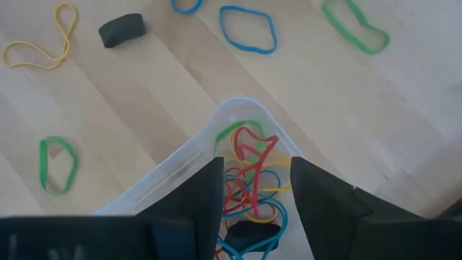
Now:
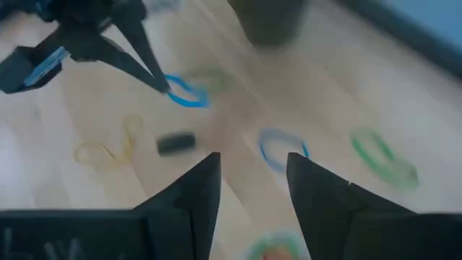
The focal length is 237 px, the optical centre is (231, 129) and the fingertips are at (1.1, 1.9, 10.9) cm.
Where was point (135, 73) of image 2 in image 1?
out of view
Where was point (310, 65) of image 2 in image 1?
out of view
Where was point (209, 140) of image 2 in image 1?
[160, 24]
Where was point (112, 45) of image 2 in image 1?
out of view
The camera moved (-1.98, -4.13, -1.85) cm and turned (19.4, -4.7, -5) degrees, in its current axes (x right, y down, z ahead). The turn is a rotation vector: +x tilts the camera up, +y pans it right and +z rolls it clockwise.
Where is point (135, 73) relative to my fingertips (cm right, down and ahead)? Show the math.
Match in image 1: out of view, so can't triangulate
Depth by eye ≈ 21.5 cm
Right of the camera = (x - centre x) * depth / focal length = (135 - 231) * 21.5 / 237 = -8.7 cm
Down from the camera = (y - centre y) * depth / focal length = (73 - 129) * 21.5 / 237 = -5.1 cm
From the fingertips = (right, down, depth) - fingertips = (-8.7, -5.1, 21.5) - (1.1, 1.9, 10.9) = (-9.8, -7.0, 10.6) cm
Between the fingers? no
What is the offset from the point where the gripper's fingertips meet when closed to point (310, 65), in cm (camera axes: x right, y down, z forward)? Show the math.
Match in image 1: out of view, so can't triangulate
Depth by eye ≈ 32.3 cm
Right of the camera = (x - centre x) * depth / focal length = (310 - 231) * 32.3 / 237 = 10.8 cm
Down from the camera = (y - centre y) * depth / focal length = (65 - 129) * 32.3 / 237 = -8.7 cm
From the fingertips = (right, down, depth) - fingertips = (10.8, -8.7, 32.3) - (1.1, 1.9, 10.9) = (9.7, -10.6, 21.4) cm
Between the fingers? no
